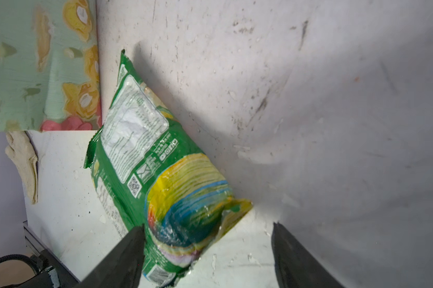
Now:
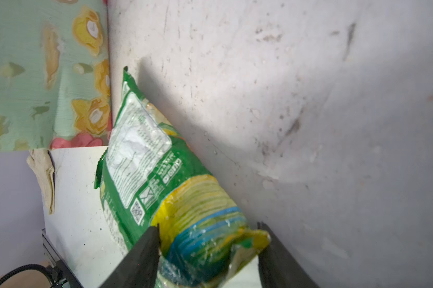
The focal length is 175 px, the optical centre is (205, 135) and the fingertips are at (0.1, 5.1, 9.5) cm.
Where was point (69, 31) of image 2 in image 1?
[59, 15]
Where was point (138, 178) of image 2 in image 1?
[135, 156]
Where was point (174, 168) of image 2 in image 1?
[171, 148]
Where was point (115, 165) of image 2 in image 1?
[111, 144]
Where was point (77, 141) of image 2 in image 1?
[68, 124]
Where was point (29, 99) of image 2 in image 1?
[20, 80]
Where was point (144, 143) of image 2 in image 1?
[142, 124]
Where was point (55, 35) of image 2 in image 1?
[46, 19]
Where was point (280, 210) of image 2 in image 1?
[251, 175]
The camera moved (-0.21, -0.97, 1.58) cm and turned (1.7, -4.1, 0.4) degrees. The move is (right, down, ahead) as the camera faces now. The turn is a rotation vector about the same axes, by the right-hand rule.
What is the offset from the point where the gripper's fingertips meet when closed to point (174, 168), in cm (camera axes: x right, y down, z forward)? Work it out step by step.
Same point in image 1: (171, 148)
Lens distortion: small, but non-square pixels can throw off triangulation
Depth by eye ≈ 9.5 cm
Right of the camera = (x - centre x) * depth / focal length = (174 - 205) * 9.5 / 175 = -1.7 cm
Down from the camera = (y - centre y) * depth / focal length = (168 - 135) * 9.5 / 175 = 1.8 cm
Offset = (right, down, depth) - fingertips = (-1.7, 1.8, 9.5) - (0.1, 5.1, 9.5) = (-1.8, -3.3, 0.0) cm
Between the fingers? no
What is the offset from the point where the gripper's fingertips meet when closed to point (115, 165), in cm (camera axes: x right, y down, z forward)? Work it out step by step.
Same point in image 1: (111, 144)
Lens distortion: small, but non-square pixels can throw off triangulation
Depth by eye ≈ 11.8 cm
Right of the camera = (x - centre x) * depth / focal length = (115 - 205) * 11.8 / 175 = -6.1 cm
Down from the camera = (y - centre y) * depth / focal length = (165 - 135) * 11.8 / 175 = 2.0 cm
Offset = (right, down, depth) - fingertips = (-6.1, 2.0, 11.8) - (0.1, 5.1, 9.5) = (-6.2, -3.1, 2.3) cm
Between the fingers? no
